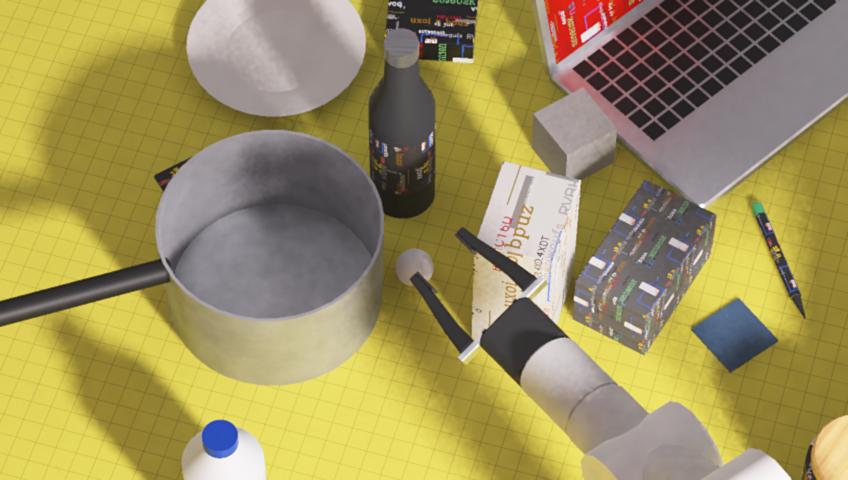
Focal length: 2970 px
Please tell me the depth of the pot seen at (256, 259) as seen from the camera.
8.9 ft

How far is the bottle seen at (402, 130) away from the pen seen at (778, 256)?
1.2 ft

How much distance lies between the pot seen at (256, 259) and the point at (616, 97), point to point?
1.2 ft

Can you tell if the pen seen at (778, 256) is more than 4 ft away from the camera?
yes

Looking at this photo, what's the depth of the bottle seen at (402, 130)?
8.6 ft

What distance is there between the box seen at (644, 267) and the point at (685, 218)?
0.2 ft

